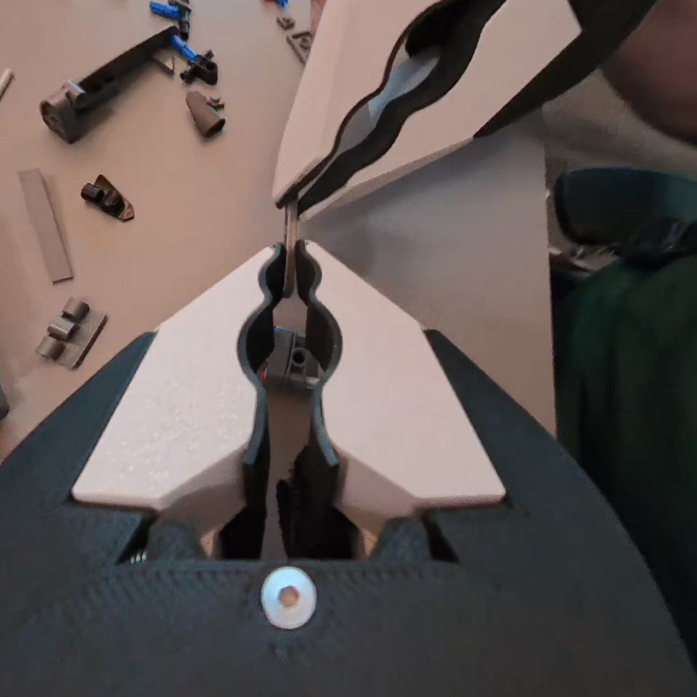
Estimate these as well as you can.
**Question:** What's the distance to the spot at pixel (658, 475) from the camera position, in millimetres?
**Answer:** 209 millimetres, roughly.

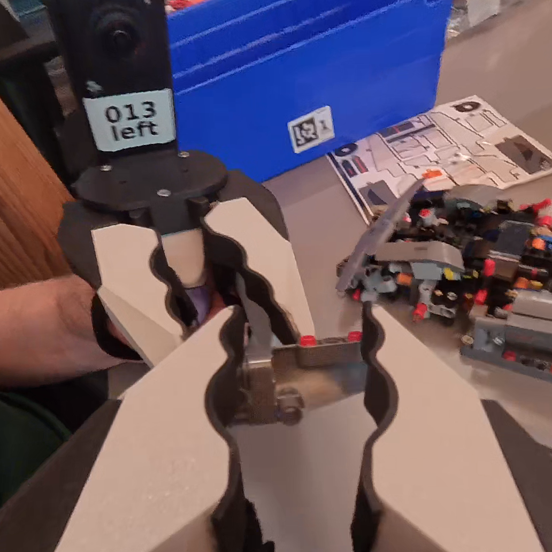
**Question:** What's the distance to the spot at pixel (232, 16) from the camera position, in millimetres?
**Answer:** 539 millimetres, roughly.

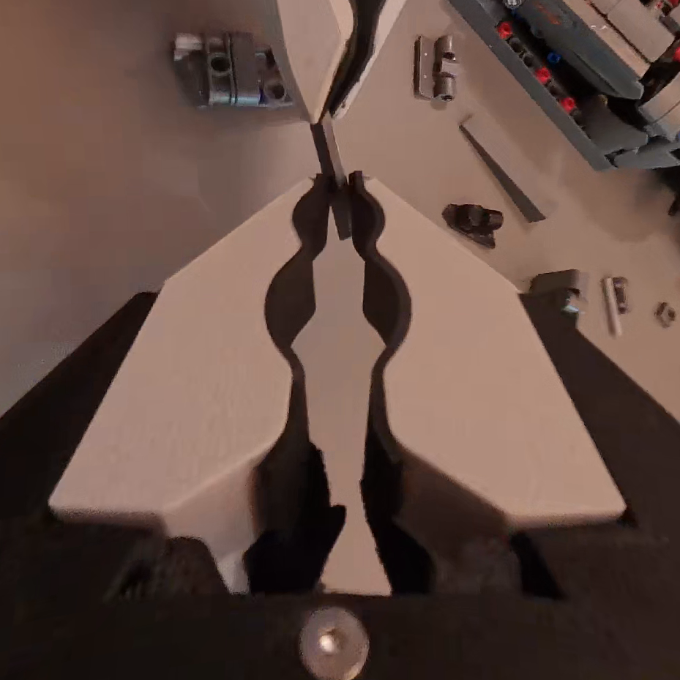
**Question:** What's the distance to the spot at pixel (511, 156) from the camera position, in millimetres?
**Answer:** 219 millimetres, roughly.

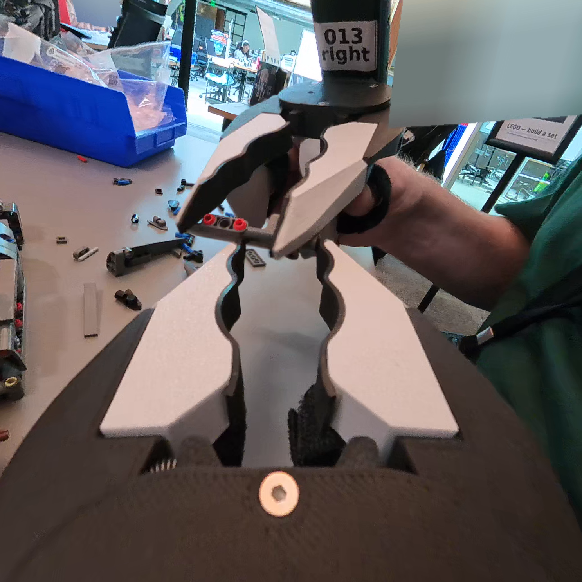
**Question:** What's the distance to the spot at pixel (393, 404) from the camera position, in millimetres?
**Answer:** 69 millimetres, roughly.

